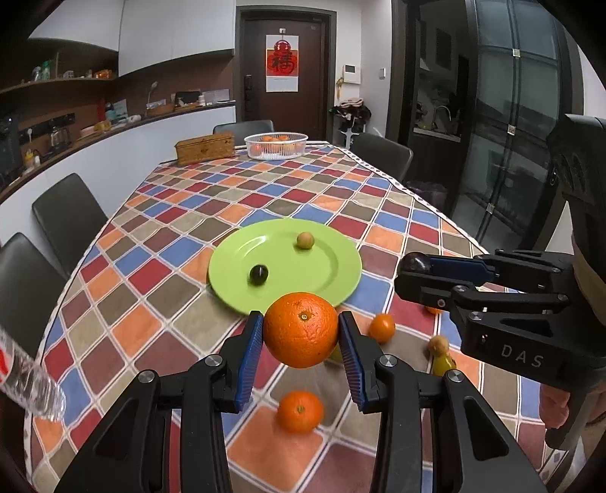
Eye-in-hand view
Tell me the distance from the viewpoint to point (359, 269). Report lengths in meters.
Depth: 0.316 meters.
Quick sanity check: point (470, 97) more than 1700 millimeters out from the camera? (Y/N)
N.
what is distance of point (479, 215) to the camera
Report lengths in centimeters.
I'd estimate 111.4 centimeters.
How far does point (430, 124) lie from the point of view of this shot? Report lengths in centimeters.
Roughly 218.2 centimeters.
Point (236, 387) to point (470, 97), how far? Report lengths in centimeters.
It comes to 168.5 centimeters.
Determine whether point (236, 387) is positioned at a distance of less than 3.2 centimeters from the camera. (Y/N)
N.
